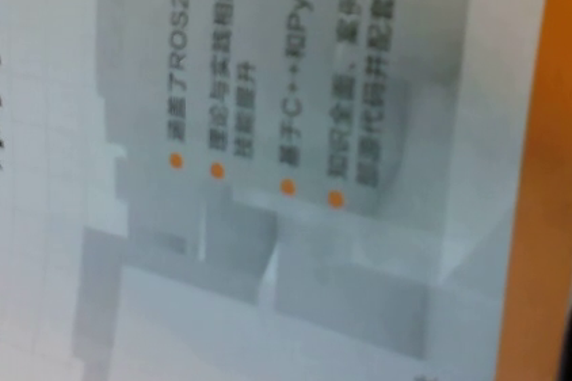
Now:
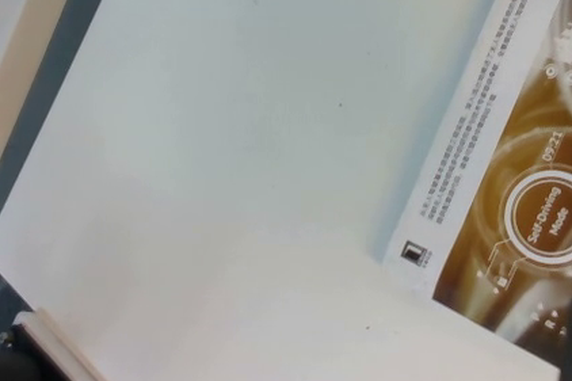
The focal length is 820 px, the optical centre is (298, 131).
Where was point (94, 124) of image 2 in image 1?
out of view
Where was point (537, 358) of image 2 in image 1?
out of view
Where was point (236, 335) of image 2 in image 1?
out of view
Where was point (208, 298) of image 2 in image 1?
out of view
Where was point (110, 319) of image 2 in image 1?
out of view
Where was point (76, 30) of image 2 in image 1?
out of view
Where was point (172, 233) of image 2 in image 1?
out of view
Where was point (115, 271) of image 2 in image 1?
out of view
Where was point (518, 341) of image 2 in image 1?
out of view
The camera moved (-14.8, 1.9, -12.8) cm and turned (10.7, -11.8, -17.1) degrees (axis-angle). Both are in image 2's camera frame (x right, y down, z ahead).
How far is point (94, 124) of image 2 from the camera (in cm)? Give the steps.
In image 1: out of view, so can't triangulate
Depth ≈ 53.9 cm
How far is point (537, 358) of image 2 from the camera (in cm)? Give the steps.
In image 1: out of view, so can't triangulate
Depth ≈ 32.5 cm
